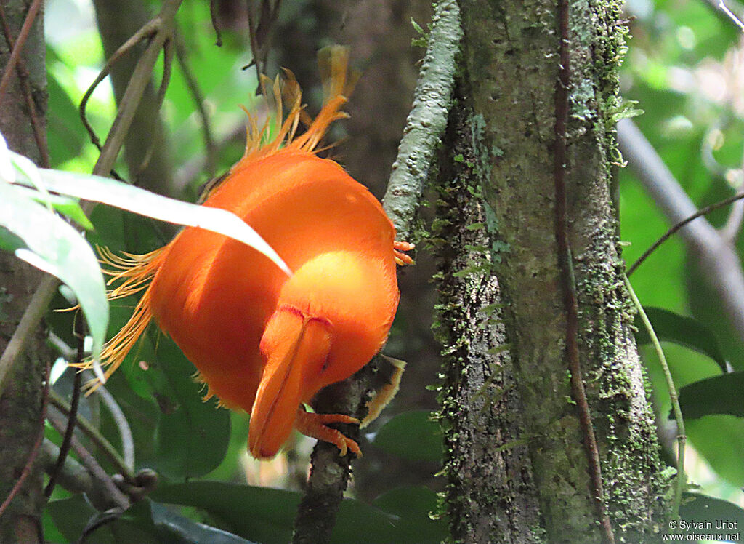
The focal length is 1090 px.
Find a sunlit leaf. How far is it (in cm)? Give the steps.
Pixel: (157, 206)
Edges: (38, 171), (288, 269)
Size in the image = √((288 − 38)² + (269 − 171)²) = 269 px
Actual size ≈ 12.5 cm
Distance from the camera = focal length × actual size / size in the image = 1090 × 12.5 / 269 = 50.7 cm
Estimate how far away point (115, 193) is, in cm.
50.9
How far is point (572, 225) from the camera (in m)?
0.655
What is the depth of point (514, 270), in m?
0.657
